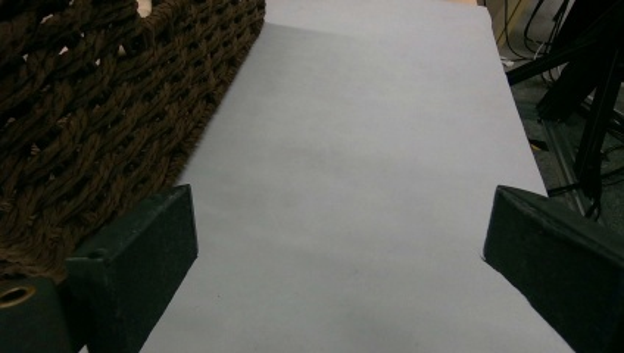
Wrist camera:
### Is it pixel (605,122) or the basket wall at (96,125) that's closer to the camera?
I'd say the basket wall at (96,125).

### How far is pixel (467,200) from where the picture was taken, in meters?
That's 0.188 meters.

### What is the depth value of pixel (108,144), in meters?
Maybe 0.124 meters.

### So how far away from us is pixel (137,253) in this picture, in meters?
I'd say 0.064 meters.

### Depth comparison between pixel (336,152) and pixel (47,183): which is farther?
Pixel (336,152) is further.

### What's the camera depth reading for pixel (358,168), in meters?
Roughly 0.198 meters from the viewpoint.

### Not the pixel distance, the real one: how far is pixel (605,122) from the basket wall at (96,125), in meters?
It's about 1.250 meters.

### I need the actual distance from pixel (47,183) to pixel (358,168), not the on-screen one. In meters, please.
Approximately 0.149 meters.

